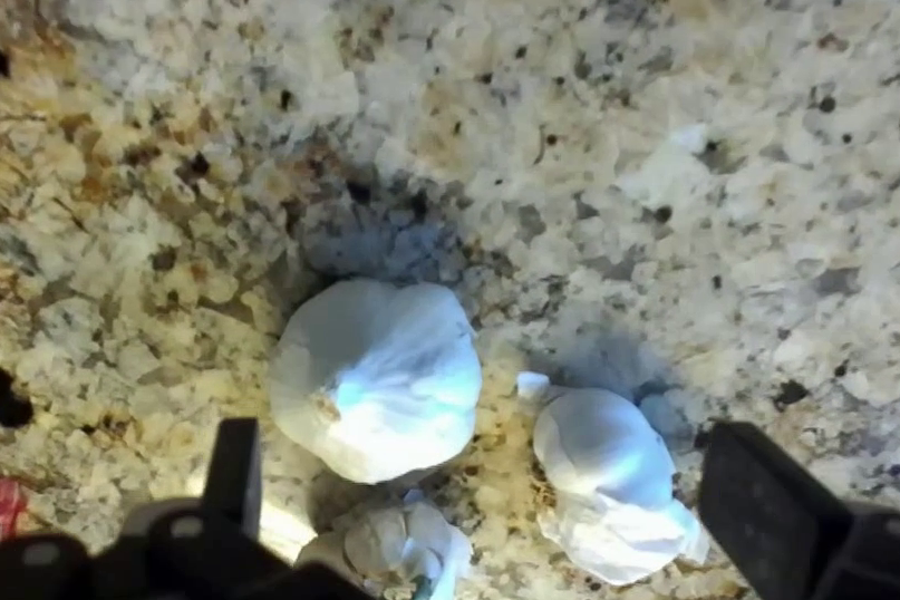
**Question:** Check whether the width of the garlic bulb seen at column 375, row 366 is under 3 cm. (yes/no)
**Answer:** No

